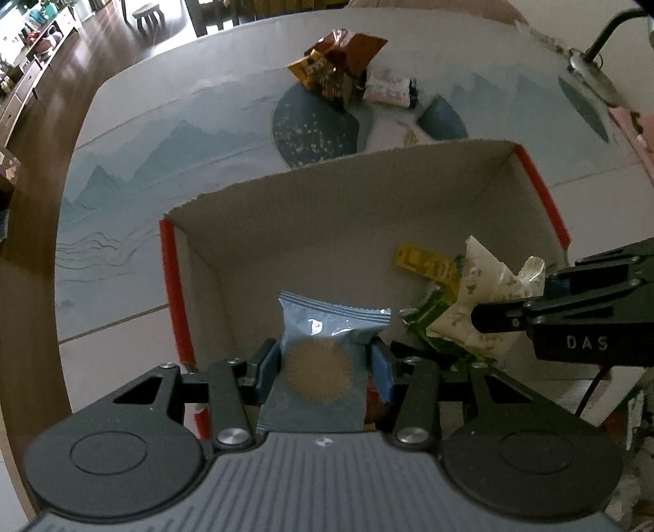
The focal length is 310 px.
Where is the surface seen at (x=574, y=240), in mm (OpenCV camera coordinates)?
(322, -42, 295)

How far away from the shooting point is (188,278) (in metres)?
0.18

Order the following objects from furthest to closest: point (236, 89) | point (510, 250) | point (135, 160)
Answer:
point (236, 89) > point (135, 160) > point (510, 250)

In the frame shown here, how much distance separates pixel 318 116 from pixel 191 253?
0.23m

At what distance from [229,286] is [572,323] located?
257 mm

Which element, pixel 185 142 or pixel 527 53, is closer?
pixel 185 142

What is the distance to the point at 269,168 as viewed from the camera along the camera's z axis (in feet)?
1.01

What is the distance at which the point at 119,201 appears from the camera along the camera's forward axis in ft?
0.97

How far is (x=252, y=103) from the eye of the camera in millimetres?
338

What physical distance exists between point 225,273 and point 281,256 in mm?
55

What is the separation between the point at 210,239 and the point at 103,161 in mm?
264

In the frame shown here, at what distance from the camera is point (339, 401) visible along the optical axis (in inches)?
5.36

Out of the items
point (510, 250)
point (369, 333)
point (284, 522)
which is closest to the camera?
point (284, 522)

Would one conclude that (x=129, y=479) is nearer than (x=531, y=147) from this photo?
Yes

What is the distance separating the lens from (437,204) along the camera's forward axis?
0.917ft

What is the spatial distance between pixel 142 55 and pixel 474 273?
256.0 centimetres

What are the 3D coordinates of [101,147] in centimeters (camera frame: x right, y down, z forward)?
(-31.5, -17.8, 32.1)

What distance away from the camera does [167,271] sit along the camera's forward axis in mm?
162

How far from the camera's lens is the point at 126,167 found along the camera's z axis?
1.016 ft

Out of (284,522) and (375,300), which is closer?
(284,522)

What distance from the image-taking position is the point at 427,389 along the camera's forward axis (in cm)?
8.0

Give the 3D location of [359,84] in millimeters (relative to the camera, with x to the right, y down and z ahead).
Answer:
(45, -240, 336)

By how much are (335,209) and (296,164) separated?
0.338ft
